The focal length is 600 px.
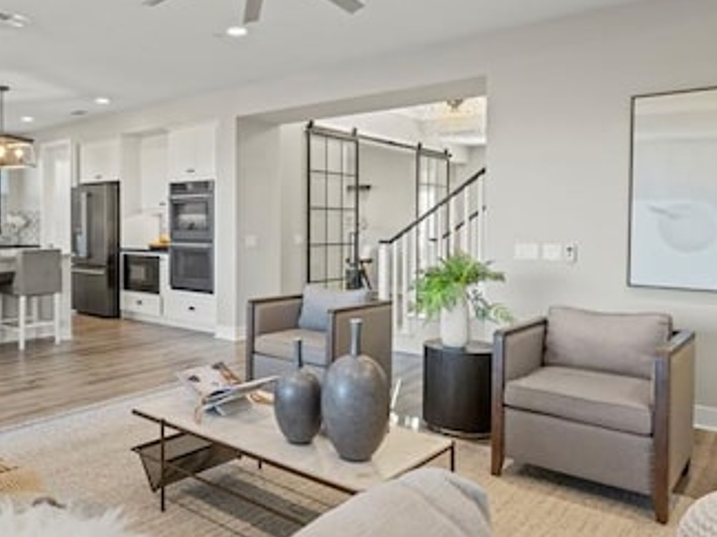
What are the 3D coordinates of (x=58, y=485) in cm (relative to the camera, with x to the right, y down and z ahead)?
(-145, 105, 274)

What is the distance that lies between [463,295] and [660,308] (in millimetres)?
1414

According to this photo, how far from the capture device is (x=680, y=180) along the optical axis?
4117mm

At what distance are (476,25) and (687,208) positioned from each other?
71.9 inches

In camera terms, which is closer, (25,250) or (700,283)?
(700,283)

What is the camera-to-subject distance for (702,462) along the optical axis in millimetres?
3637

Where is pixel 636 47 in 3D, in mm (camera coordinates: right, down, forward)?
(1737, -1448, 4214)

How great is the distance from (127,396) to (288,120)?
11.6 ft

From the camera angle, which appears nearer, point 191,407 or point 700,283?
point 191,407

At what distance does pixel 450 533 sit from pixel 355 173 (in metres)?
7.57

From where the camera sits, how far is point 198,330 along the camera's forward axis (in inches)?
270

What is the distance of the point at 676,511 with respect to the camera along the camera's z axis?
9.88ft

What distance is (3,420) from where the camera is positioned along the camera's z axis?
3479mm

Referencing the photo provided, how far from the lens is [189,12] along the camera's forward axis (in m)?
3.85

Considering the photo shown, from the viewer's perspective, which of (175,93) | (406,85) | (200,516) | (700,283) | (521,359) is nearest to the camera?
(200,516)

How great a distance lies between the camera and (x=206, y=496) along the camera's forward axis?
2.75 metres

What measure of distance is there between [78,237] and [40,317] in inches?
81.4

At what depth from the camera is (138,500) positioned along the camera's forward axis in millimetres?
2645

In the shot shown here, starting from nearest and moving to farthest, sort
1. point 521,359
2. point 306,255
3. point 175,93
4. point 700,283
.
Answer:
point 521,359 → point 700,283 → point 175,93 → point 306,255

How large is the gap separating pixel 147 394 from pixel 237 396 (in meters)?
1.88

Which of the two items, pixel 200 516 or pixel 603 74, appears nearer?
pixel 200 516

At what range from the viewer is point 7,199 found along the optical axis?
883 cm

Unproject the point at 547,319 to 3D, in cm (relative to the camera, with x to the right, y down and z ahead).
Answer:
(101, 27, 365)
